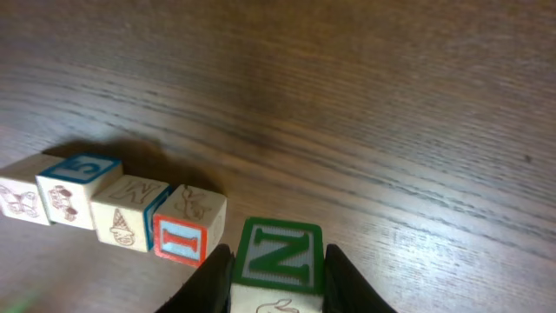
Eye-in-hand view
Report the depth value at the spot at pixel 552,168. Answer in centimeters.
12.7 cm, roughly.
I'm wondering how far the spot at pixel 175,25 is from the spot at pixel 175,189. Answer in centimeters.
About 8.8 cm apart.
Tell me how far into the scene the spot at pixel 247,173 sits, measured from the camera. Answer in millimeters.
That's 158 mm.
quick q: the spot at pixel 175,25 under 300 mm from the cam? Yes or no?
Yes
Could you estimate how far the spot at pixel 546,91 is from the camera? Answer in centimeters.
About 11.5 cm.
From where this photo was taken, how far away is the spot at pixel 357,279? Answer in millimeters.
68 mm, roughly.
